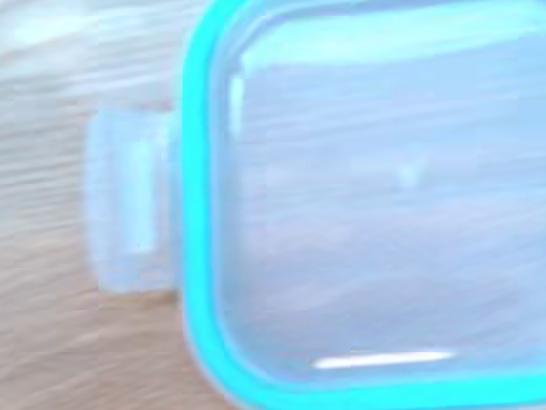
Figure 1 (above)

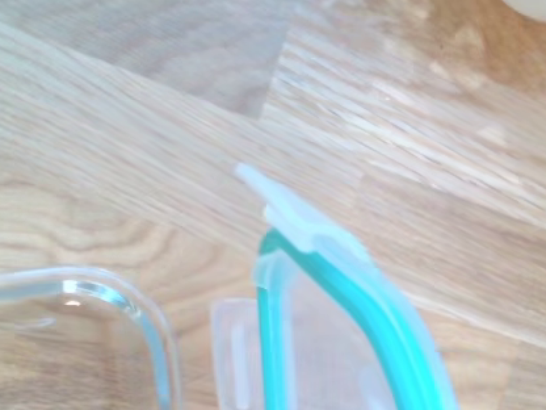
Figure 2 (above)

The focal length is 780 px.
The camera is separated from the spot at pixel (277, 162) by 0.319 m.
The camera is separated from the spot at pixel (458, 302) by 0.348 m.
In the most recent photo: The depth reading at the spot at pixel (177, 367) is 0.314 m.
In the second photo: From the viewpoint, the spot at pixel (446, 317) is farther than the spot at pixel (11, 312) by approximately 0.053 m.
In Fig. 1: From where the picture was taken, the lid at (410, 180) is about 0.222 m away.
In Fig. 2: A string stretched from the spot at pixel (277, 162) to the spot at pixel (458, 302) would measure 0.105 m.
